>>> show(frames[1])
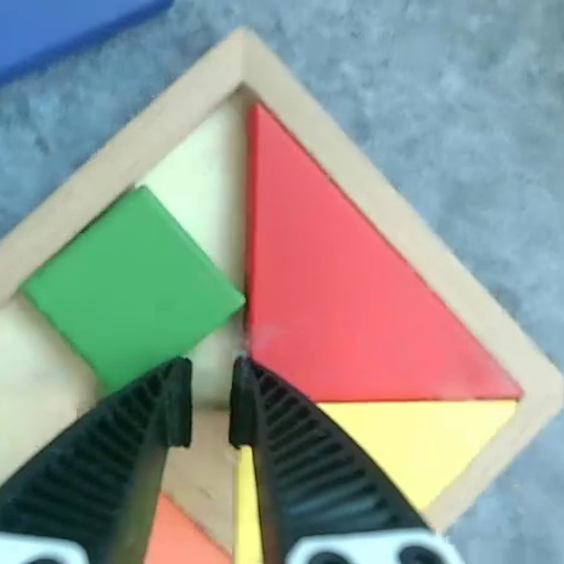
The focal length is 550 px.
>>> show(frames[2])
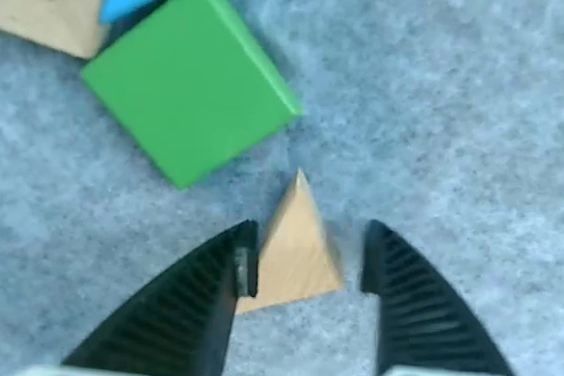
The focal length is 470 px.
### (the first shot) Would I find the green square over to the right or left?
left

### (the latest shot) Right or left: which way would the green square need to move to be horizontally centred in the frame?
right

